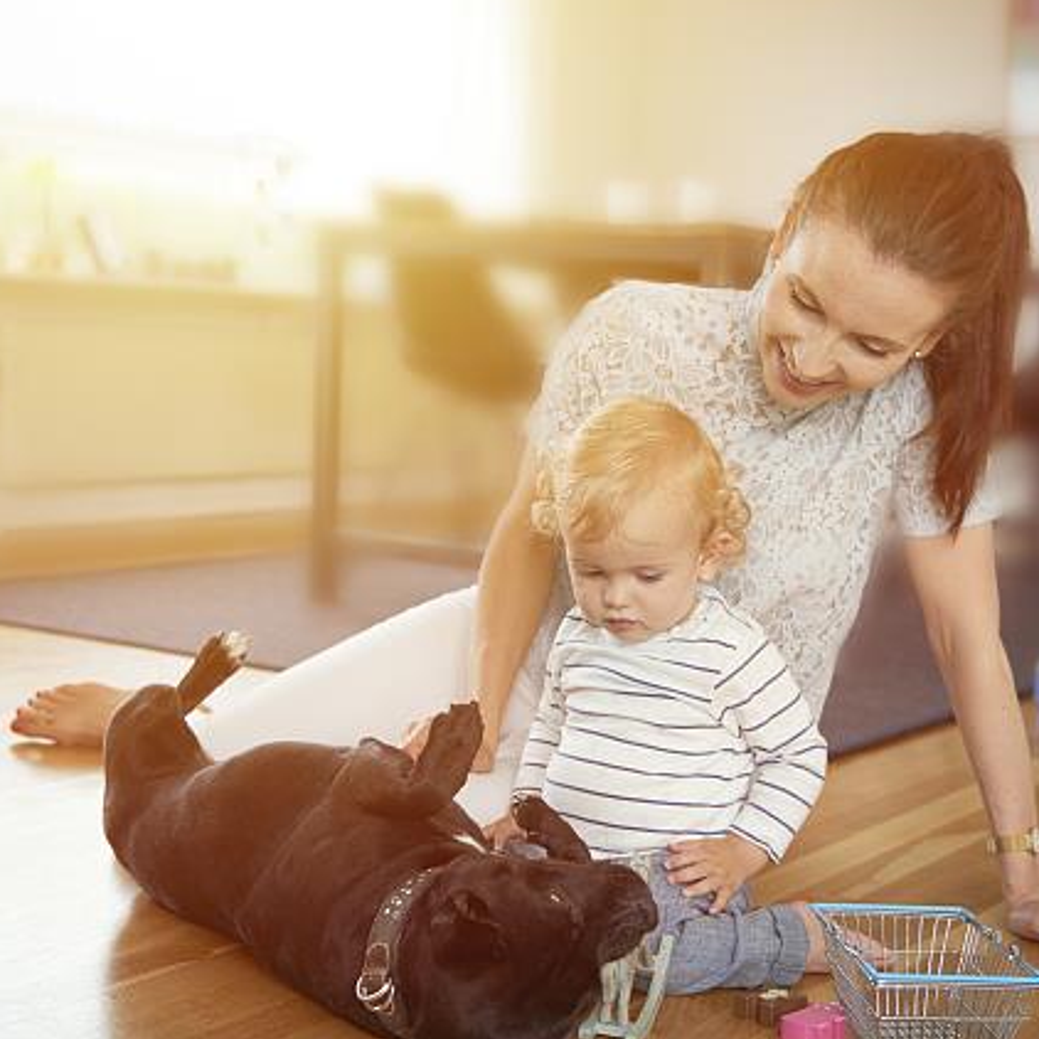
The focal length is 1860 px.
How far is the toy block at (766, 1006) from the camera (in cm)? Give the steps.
Edges: (736, 1006), (808, 1004)
True size ≈ 5.9 cm
Size in the image = sqrt((808 - 736)^2 + (1006 - 1004)^2) = 72 px
Depth = focal length * true size / size in the image = 1860 * 5.9 / 72 = 152.4 cm
